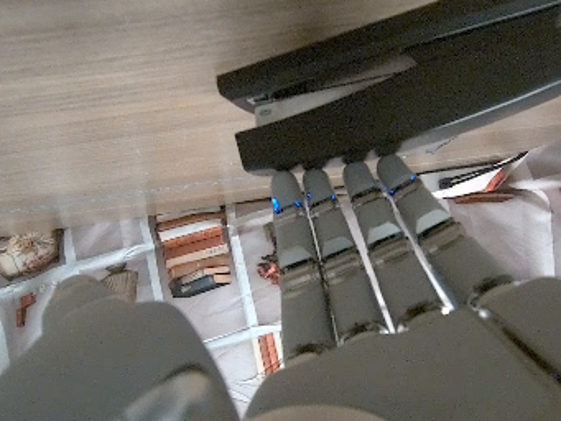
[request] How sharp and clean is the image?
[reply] Slightly soft and grainy
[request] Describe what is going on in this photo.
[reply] A grey robotic hand reaches its fingers toward a black stapler on a wood-grain surface. Beneath the hand is a pale printed or patterned background divided into squares, with pictures of various items in reddish-brown and cream colours.
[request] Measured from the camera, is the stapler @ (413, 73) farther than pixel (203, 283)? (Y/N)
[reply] N
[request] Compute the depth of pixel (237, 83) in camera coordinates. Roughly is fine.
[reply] 18 cm
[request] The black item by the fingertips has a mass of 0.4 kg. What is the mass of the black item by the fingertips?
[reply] 0.4 kg
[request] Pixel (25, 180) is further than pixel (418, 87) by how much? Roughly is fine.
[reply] 19 cm
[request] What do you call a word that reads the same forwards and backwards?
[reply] A palindrome
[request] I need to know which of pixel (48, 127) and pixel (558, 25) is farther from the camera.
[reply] pixel (48, 127)
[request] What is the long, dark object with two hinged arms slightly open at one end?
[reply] It is a stapler.
